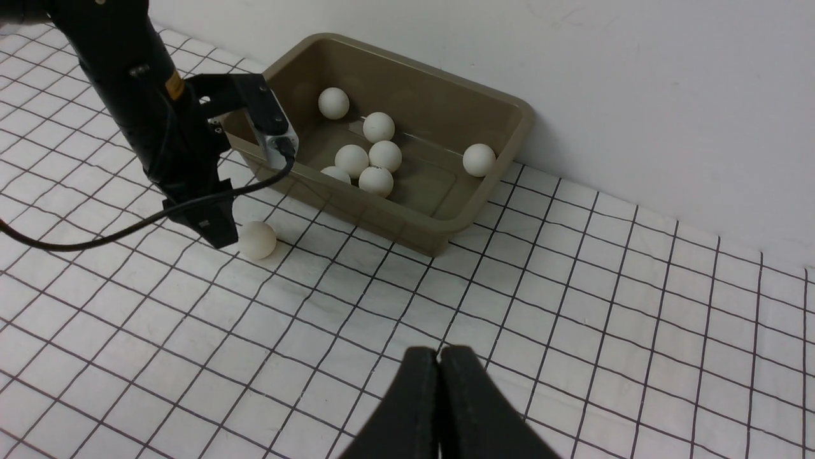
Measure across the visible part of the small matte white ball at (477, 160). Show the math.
True span ≈ 4.0 cm
Opposite edges: (467, 171), (490, 147)
Span in the image = √((490 - 467)² + (171 - 147)²) = 33 px
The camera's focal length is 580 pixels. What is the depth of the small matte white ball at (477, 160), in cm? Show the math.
Depth = focal length · true span / span in the image = 580 · 4.0 / 33 = 70.3 cm
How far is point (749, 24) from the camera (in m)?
0.503
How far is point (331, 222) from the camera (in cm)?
65.3
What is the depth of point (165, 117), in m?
0.410
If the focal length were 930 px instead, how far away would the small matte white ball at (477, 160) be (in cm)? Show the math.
Depth = focal length · true span / span in the image = 930 · 4.0 / 33 = 112.7 cm
